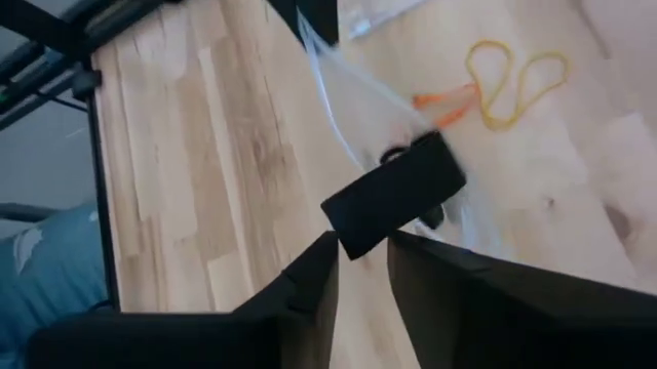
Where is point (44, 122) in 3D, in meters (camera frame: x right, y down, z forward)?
(-1.488, -0.335, 1.715)

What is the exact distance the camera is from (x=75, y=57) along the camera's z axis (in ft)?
1.568

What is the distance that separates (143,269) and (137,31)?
0.320 m

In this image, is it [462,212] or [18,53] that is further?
[18,53]

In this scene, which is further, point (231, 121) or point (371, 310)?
point (231, 121)

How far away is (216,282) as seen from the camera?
35.2cm

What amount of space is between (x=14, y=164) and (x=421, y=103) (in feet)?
7.596

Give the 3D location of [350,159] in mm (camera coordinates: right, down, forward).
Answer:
(19, -26, 313)

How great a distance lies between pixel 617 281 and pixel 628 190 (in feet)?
0.212

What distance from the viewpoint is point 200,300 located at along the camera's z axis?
0.356m

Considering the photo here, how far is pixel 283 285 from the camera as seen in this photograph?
6.7 centimetres

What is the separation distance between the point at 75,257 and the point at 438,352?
2.533ft

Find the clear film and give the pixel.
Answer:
(339,76)

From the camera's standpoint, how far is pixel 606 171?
238 millimetres

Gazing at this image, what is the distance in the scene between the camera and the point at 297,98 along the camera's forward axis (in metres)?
0.343

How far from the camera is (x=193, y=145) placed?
387 millimetres

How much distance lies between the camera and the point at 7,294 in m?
0.647

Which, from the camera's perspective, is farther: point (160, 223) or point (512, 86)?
point (160, 223)
